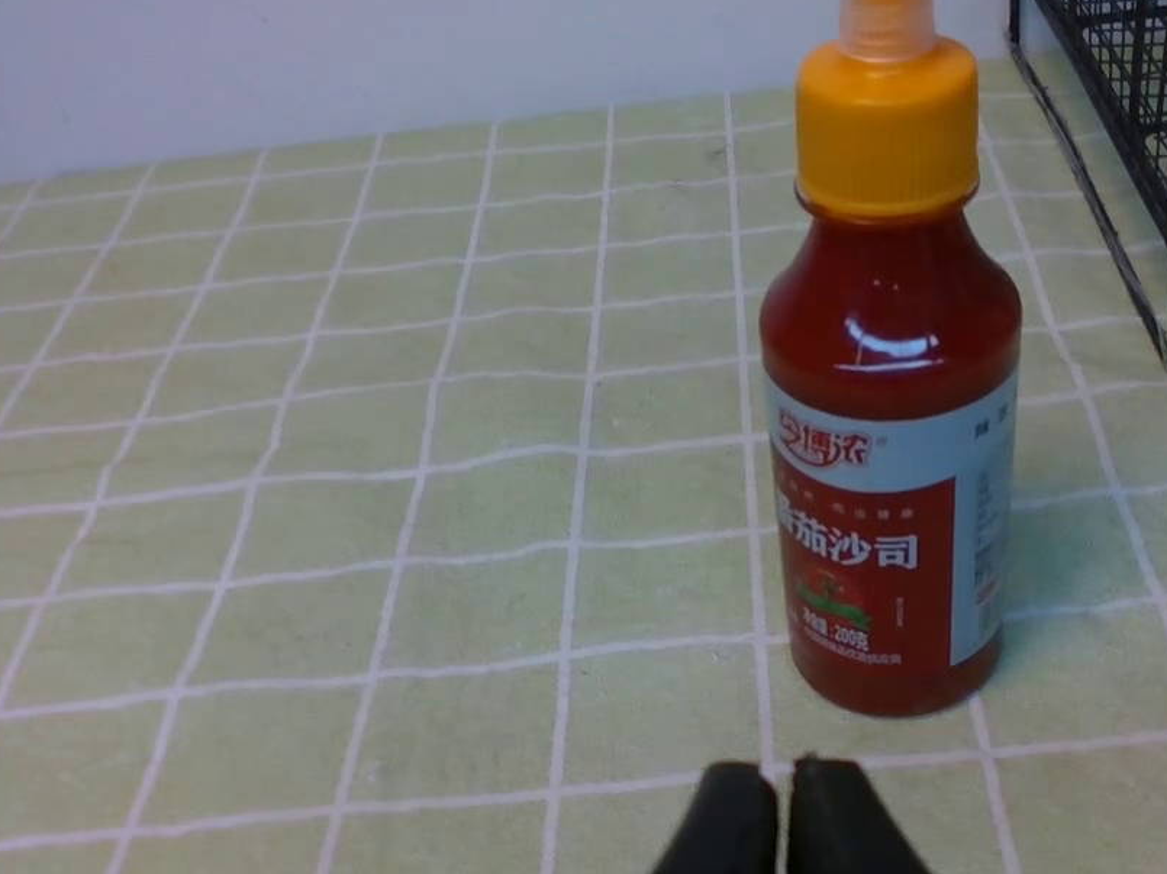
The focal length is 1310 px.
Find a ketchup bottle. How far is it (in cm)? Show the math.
Location: (892, 316)
Endpoints: (763, 354), (1018, 354)
Size in pixels = 1018 - 763 = 255 px
True size ~ 4.7 cm
Distance = focal length * true size / size in pixels = 1310 * 4.7 / 255 = 24.1 cm
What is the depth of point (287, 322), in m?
0.446
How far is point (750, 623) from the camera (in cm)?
31.9
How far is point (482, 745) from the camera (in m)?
0.300
